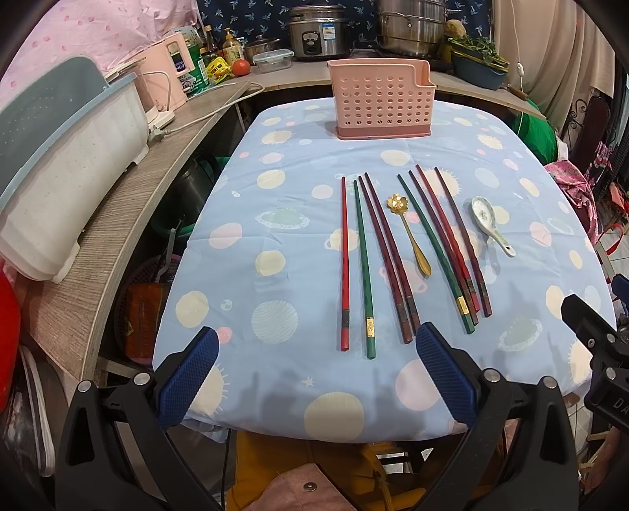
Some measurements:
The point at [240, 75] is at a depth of 72.2 cm.
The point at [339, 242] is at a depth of 27.8 cm.
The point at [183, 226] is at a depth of 55.9 cm.
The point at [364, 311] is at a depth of 22.8 cm.
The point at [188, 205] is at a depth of 56.8 cm.
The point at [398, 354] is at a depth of 20.0 cm.
